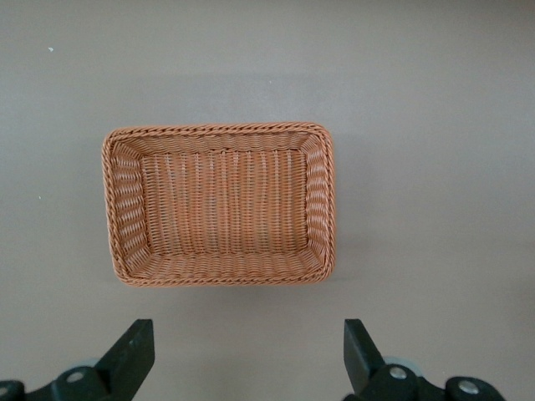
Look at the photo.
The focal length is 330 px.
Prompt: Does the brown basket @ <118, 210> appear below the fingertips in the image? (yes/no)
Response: no

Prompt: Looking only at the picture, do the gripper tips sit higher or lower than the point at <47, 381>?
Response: higher

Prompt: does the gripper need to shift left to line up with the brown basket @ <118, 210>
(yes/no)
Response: yes

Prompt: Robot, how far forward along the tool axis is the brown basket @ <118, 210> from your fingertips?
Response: 33 cm

